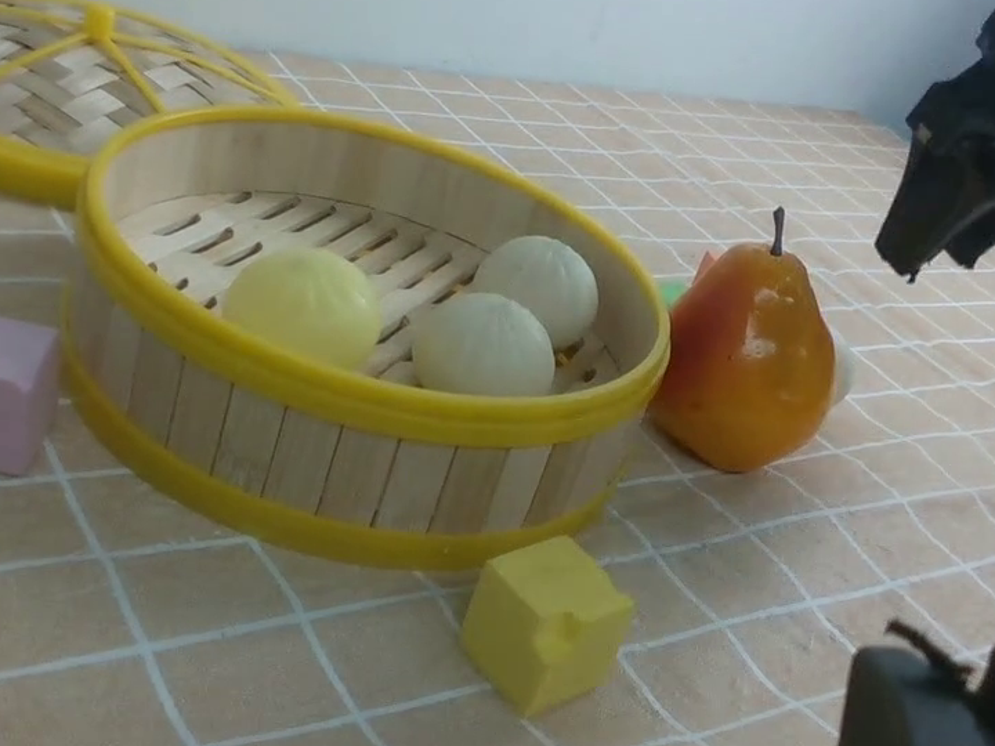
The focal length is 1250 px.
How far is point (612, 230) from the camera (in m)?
0.719
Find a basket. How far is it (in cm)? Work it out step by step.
Pixel: (386, 474)
Edges: (81, 251), (633, 435)
Apparent span = √((633 − 81)² + (435 − 251)²) = 582 px
Actual span ≈ 19.3 cm
Distance from the camera = focal length × actual span ÷ apparent span = 1250 × 19.3 ÷ 582 = 41.5 cm
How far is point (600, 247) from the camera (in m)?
0.523
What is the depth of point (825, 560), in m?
0.487
